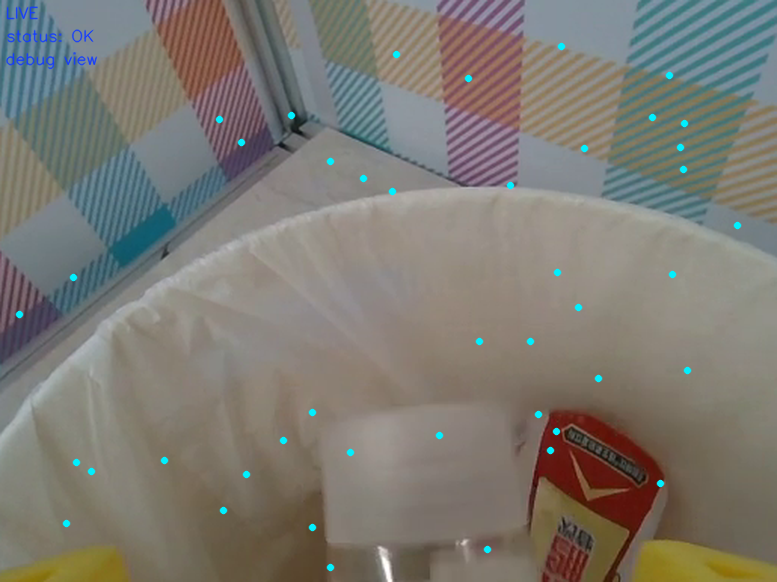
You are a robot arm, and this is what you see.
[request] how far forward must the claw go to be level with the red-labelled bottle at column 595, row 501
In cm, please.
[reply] The red-labelled bottle at column 595, row 501: 11.8 centimeters.
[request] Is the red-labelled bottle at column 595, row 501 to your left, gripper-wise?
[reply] No.
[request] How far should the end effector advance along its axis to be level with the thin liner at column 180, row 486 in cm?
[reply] The thin liner at column 180, row 486: 11.5 centimeters.
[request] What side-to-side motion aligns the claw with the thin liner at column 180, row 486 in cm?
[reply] About 7.5 centimeters to the left, I think.
